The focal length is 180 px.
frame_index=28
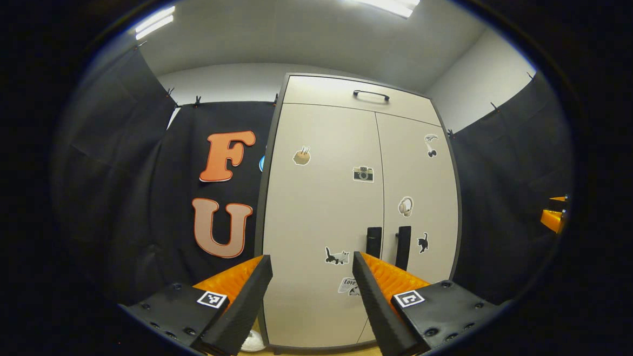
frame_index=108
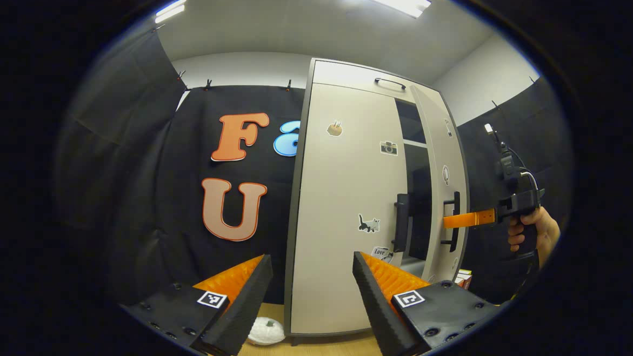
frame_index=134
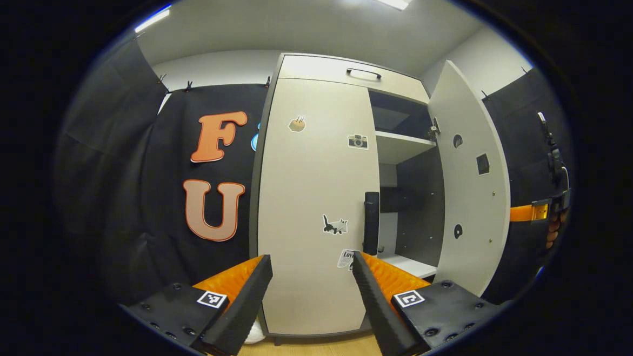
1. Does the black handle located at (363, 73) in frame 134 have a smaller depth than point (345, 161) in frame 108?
No
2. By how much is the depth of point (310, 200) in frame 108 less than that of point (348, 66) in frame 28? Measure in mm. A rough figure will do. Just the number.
1681
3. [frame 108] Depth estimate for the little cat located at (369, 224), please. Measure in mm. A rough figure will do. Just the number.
354
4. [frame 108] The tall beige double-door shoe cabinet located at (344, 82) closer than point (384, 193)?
No
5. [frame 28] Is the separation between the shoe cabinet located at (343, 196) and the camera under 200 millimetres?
No
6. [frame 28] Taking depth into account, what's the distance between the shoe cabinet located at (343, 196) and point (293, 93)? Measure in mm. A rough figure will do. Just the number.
367
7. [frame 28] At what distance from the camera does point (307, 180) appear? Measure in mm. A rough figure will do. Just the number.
369
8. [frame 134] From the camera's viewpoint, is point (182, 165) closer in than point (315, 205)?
No
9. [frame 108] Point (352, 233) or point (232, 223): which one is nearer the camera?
point (352, 233)
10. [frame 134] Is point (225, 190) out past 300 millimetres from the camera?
Yes
